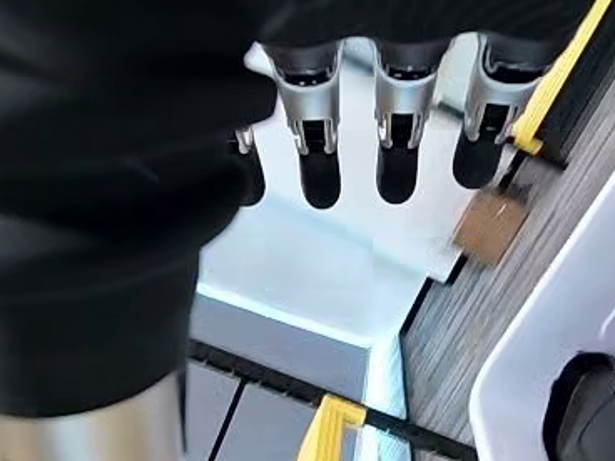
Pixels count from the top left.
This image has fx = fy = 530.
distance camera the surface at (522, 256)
The depth is 56.7 inches.
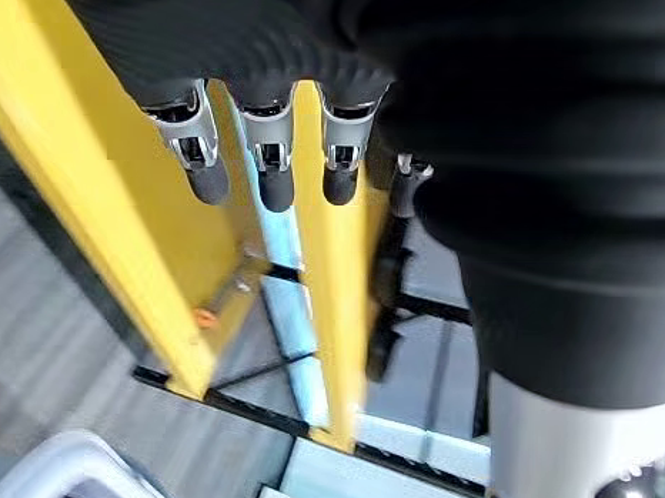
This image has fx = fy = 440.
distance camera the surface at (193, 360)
The depth is 35.9 inches.
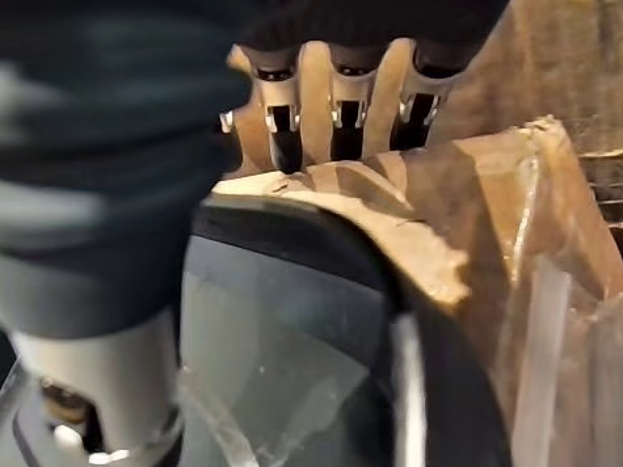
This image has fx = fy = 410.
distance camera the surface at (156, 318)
The depth is 2.6 inches.
